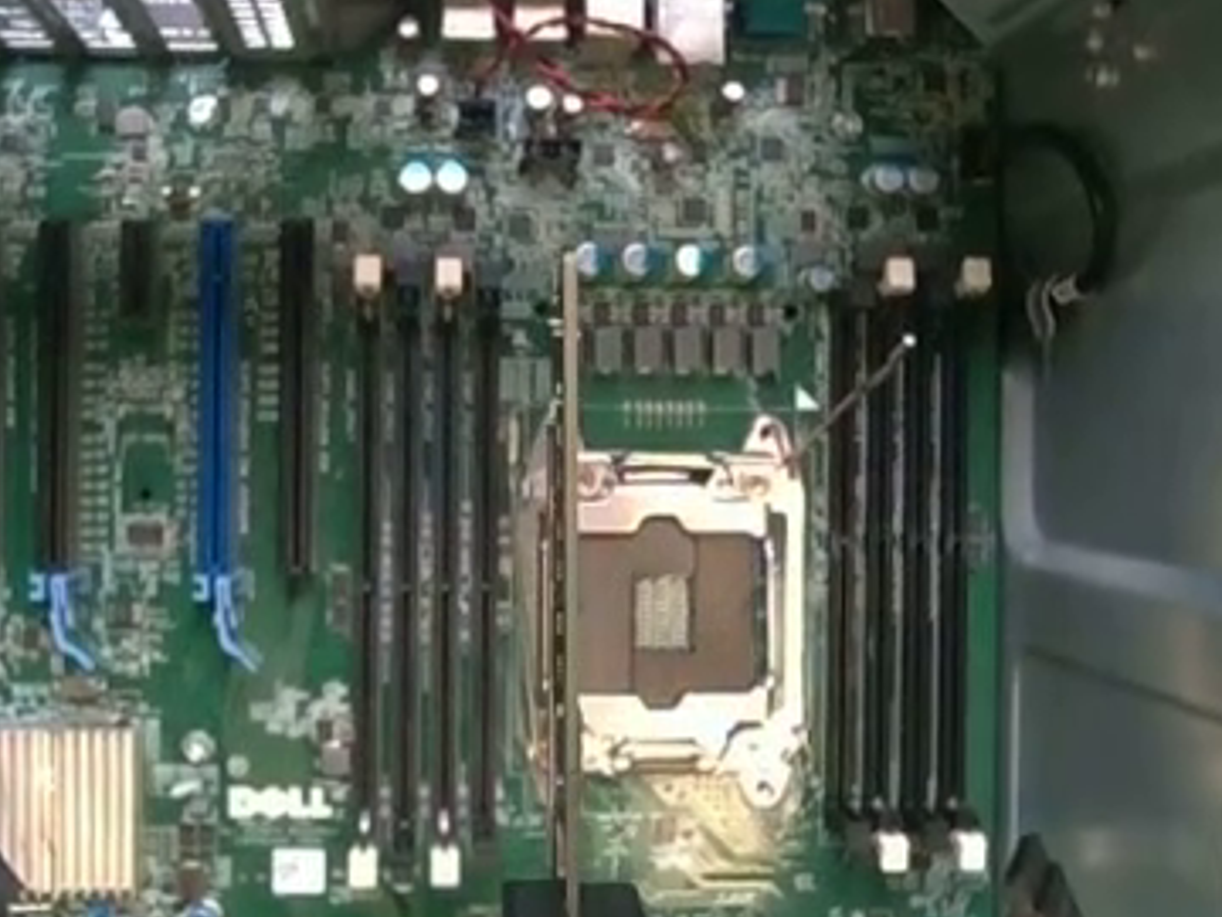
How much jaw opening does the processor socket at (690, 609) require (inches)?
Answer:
2.4 in.
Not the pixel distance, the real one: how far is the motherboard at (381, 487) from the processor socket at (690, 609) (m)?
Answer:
0.088 m.
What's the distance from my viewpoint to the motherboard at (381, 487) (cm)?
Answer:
35.0 cm.
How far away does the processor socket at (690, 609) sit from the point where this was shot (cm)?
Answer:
35.3 cm.
